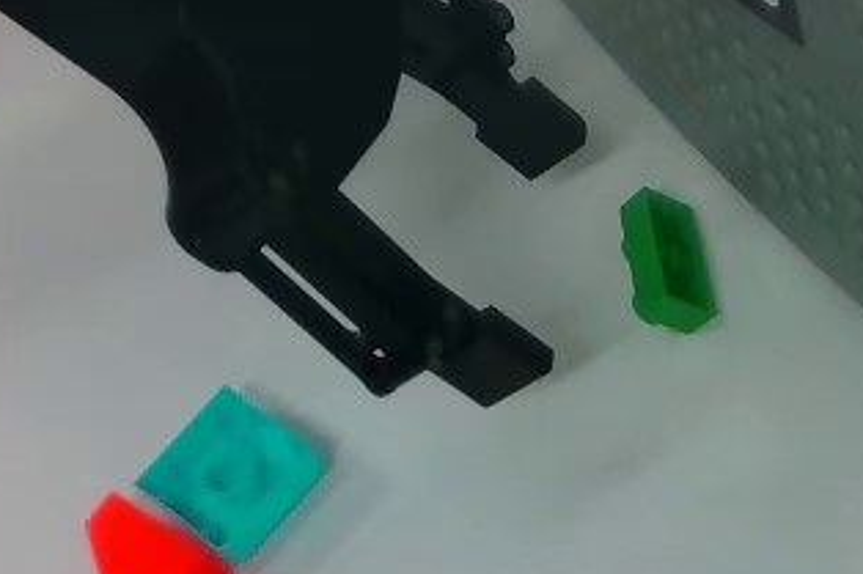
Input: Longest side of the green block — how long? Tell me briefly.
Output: Physically, the green block is about 3.4 cm in length.
